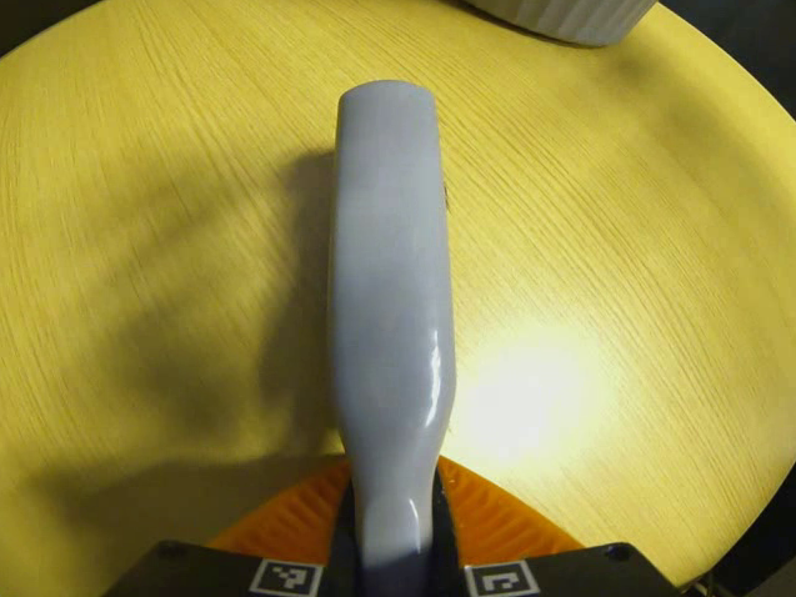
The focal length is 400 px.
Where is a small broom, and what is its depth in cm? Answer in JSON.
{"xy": [390, 302], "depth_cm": 11.0}
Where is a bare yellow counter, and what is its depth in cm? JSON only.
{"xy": [99, 240], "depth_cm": 16.1}
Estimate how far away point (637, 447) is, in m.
0.175
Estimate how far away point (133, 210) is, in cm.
16.9
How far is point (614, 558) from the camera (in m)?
0.066
